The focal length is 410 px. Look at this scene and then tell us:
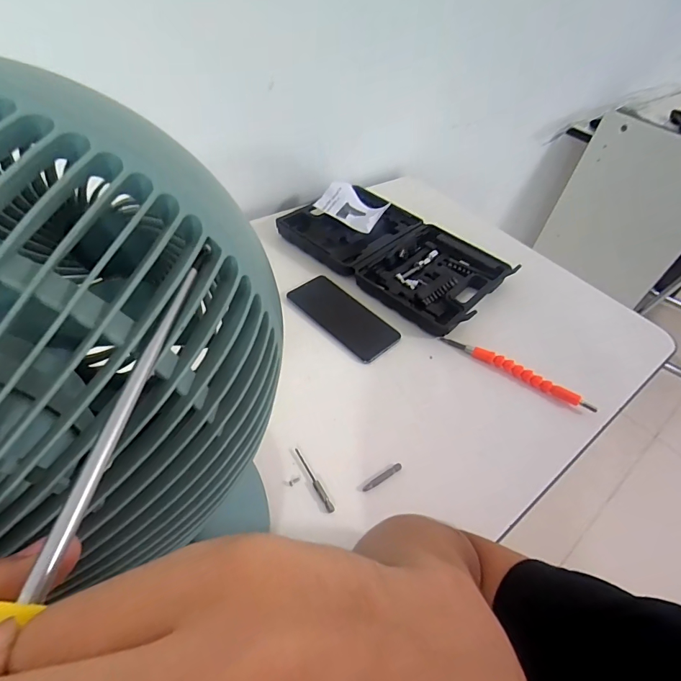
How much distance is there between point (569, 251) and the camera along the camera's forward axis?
4.344ft

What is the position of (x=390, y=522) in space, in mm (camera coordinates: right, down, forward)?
(36, 130, 294)

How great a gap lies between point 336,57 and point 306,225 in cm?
43.8

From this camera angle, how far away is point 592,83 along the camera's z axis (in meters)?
1.046

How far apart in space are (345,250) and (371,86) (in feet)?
1.411

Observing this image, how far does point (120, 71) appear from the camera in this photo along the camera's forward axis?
0.754 m

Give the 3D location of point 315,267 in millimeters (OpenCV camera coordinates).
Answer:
(-38, -112, 629)

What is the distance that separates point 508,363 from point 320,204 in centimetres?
39.3

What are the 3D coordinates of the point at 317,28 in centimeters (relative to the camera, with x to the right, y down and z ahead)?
(-4.6, -61.9, 81.5)

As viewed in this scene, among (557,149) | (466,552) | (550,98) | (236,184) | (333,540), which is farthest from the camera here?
(557,149)

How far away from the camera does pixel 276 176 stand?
0.923 meters

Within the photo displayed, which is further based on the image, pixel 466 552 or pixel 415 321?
pixel 415 321

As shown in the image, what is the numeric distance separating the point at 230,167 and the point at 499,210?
0.825 meters

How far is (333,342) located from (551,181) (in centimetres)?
110.7

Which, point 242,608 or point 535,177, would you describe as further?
point 535,177

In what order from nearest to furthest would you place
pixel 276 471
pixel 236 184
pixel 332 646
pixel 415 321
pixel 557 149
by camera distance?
1. pixel 332 646
2. pixel 276 471
3. pixel 415 321
4. pixel 236 184
5. pixel 557 149

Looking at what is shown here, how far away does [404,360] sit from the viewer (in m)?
0.537

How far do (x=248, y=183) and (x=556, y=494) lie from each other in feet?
4.406

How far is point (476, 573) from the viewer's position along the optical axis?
0.281 m

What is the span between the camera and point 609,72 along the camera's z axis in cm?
103.3

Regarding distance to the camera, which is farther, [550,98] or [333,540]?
[550,98]

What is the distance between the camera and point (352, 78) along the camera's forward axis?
2.813ft

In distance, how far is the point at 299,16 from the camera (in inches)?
31.70
